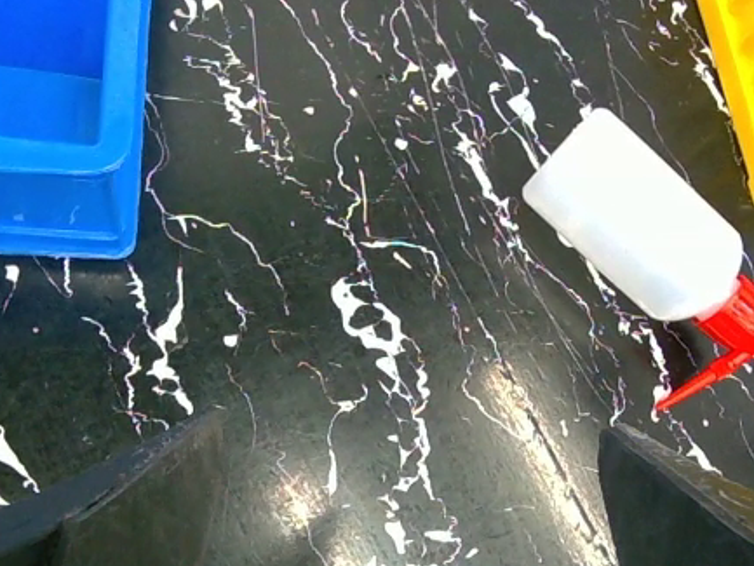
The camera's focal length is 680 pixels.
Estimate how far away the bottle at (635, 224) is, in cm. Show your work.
Actual size: about 14.7 cm
Endpoints: (576, 130), (730, 372)
Size in the image = sqrt((730 - 576)^2 + (372 - 130)^2) = 287 px
Depth = focal length * actual size / size in the image = 680 * 14.7 / 287 = 34.8 cm
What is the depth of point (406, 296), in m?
0.328
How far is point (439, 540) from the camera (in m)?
0.301
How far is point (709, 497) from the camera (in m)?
0.101
